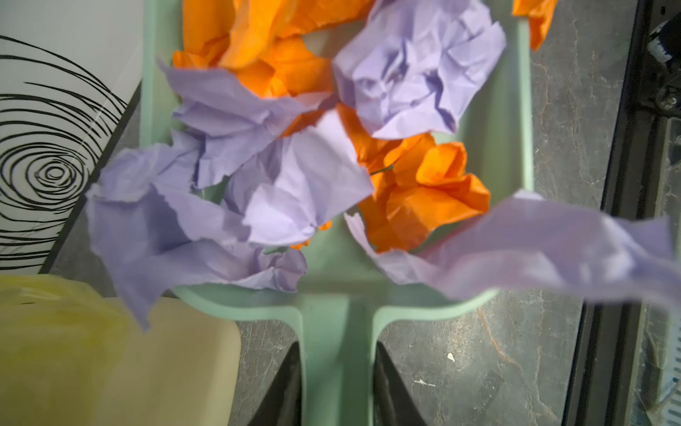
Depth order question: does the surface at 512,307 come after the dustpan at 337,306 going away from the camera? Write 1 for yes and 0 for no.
1
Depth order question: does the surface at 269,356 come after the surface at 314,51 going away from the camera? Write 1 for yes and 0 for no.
1
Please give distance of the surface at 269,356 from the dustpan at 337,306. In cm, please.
Roughly 27.9 centimetres
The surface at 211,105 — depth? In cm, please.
Roughly 8.0 centimetres
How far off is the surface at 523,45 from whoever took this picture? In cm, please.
Roughly 8.9 centimetres
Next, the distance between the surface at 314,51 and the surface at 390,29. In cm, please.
Roughly 3.9 centimetres
